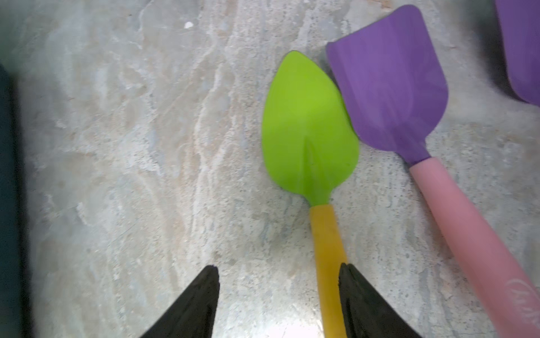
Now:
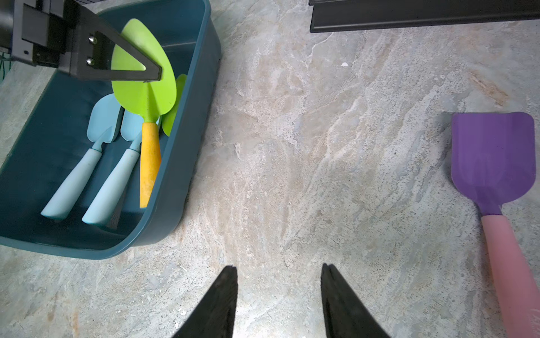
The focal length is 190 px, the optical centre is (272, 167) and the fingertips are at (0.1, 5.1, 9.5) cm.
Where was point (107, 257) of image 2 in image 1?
out of view
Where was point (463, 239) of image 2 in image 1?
[395, 207]
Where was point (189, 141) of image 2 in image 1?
out of view
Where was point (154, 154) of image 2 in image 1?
out of view
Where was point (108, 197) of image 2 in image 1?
out of view
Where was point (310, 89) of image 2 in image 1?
[154, 80]
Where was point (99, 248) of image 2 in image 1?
out of view
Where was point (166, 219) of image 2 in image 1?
out of view
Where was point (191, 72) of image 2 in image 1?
out of view
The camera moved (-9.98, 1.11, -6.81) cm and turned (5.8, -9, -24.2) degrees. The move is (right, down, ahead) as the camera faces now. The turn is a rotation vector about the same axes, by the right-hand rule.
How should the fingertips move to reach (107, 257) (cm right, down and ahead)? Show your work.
Same point in image 1: out of view, so can't triangulate
Estimated depth ≈ 17.0 cm
Right of the camera ≈ -14.9 cm
Down from the camera ≈ 7.5 cm
From the fingertips = (right, down, depth) - fingertips = (-14.9, 7.5, 17.0) - (0.1, 5.1, 9.5) = (-15.0, 2.4, 7.5) cm
Would closing now pinch that exact spot? no
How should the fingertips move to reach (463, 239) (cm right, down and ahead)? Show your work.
Same point in image 1: (395, 207)
Lens distortion: small
Corrected for the turn = (395, 207) rotated by (-5.8, 9, 24.2) degrees = (411, 296)
Disparity in y = 296 - 239 = 57 px
Pixels from centre = 296 - 167 = 129 px
Depth = (focal length · move down - pixels from centre · move ahead) / disparity = (190 · 1.11 - 129 · (-6.81)) / 57 = (210.9 - (-878.49)) / 57 = 1089.39 / 57 = 19.1 cm
Right of the camera ≈ 19.2 cm
Down from the camera ≈ 6.7 cm
From the fingertips = (right, down, depth) - fingertips = (19.2, 6.7, 19.1) - (0.1, 5.1, 9.5) = (19.1, 1.6, 9.6) cm
Would closing now pinch that exact spot? no
